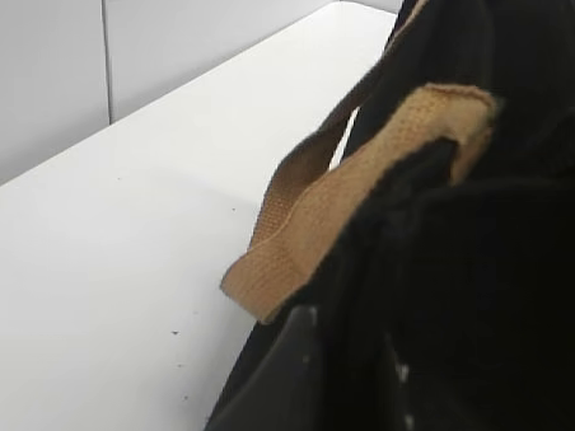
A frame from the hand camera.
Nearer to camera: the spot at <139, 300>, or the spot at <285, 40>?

The spot at <139, 300>.

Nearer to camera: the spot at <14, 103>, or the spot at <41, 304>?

The spot at <41, 304>.

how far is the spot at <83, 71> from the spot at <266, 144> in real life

Around 170 mm.

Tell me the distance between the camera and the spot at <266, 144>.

Around 592 mm.

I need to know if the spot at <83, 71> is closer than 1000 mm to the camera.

Yep.

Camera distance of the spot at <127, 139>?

Around 561 mm.

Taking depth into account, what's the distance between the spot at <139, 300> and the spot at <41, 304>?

Around 57 mm.

